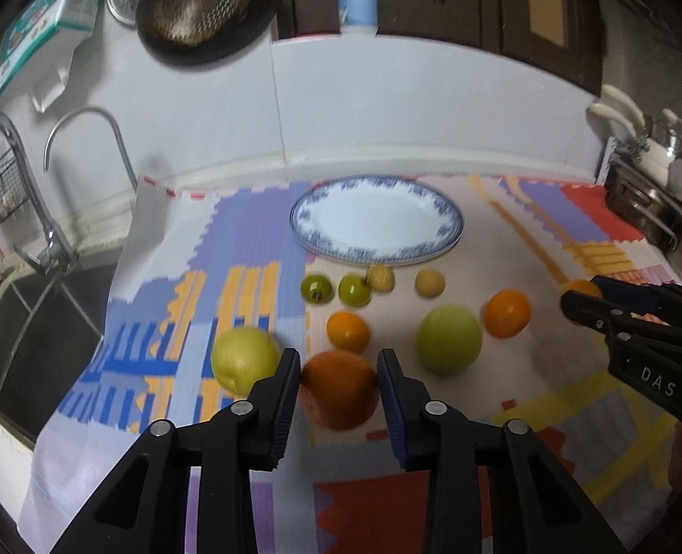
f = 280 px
Prompt: how much further back is point (289, 164) compared to point (403, 306)
A rough figure will do.
Response: Point (289, 164) is 17 cm farther back.

Prompt: Checking: how far is point (205, 332) from my camera right now? A rough figure will do.
Response: It's about 23 cm away.

Prompt: How far away does point (152, 218) sit from the point where this was shot? A rough figure will do.
Response: Its depth is about 34 cm.

Prompt: At what distance from the camera does point (216, 333) appear? A rough figure will do.
Response: Its depth is about 23 cm.

Prompt: Please give distance of point (152, 218) from point (412, 98). A rough figure will do.
Response: Somewhere around 44 cm.

Prompt: Range to point (224, 169)? A rough figure will do.
Response: Roughly 41 cm from the viewpoint.

